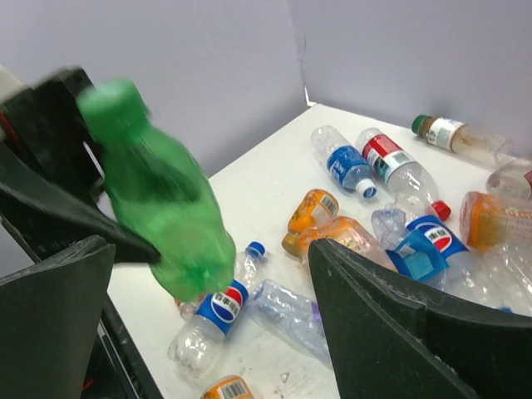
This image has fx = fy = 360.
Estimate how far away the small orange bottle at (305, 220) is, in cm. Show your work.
True span ≈ 12.1 cm
Opposite edges: (282, 246), (330, 194)
Span in the image = √((330 − 282)² + (246 − 194)²) = 71 px
Depth = focal length × true span / span in the image = 360 × 12.1 / 71 = 61.4 cm
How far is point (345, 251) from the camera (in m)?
0.121
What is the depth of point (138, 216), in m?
0.198
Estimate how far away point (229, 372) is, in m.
0.503
